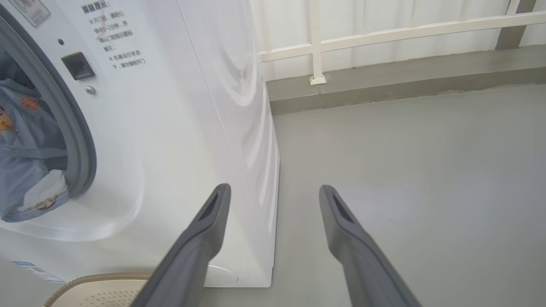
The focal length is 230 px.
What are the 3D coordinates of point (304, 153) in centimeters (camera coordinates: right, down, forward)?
(10.1, 0.0, 74.4)

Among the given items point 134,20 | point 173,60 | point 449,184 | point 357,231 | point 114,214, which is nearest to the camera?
point 357,231

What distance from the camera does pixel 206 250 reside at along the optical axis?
7.5cm

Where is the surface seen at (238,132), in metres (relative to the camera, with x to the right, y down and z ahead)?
(-0.047, -0.027, 0.299)

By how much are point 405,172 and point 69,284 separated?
0.760 meters

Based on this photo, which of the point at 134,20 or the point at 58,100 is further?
the point at 58,100

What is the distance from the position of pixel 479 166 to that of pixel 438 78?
0.435 meters

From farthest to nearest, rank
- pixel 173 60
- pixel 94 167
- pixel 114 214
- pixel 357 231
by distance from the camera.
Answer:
1. pixel 114 214
2. pixel 94 167
3. pixel 173 60
4. pixel 357 231

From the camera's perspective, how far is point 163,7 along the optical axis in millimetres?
152

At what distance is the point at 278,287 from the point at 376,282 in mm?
422

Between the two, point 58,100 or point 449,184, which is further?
point 449,184

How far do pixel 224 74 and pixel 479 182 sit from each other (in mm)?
631

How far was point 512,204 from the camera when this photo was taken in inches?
18.41

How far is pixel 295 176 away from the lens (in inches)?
26.06

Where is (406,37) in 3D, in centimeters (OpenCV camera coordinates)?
(49.4, -43.0, 83.2)

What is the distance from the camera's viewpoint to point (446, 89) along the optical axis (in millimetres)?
868

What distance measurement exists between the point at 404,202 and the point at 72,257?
0.687 meters

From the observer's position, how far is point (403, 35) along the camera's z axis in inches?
32.42

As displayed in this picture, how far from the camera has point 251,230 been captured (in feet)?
1.028

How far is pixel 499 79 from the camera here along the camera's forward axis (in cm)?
82.1

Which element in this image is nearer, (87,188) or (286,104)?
(87,188)

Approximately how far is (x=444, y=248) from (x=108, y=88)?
1.900 ft

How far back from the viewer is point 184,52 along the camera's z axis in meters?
0.179
